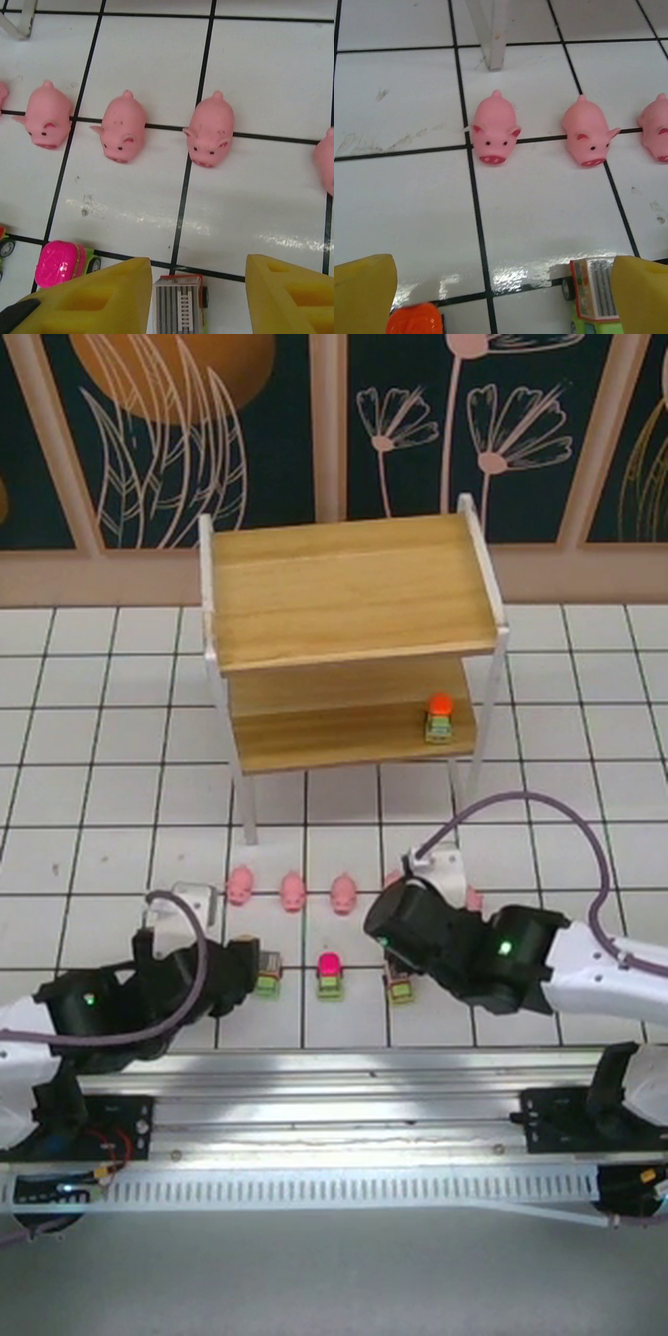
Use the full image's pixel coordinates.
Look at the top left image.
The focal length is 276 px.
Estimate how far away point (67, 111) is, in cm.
21.5
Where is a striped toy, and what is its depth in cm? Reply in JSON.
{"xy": [179, 300], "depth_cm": 15.1}
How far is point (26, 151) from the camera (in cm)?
22.5
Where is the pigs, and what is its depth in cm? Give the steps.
Location: (209, 128)
Edge pixels: (194, 162), (228, 103)
Size in pixels = √((228 - 194)² + (162 - 103)²) = 68 px
Physical size ≈ 4.6 cm
Depth = focal length · physical size / size in pixels = 276 · 4.6 / 68 = 18.7 cm
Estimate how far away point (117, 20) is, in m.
0.240
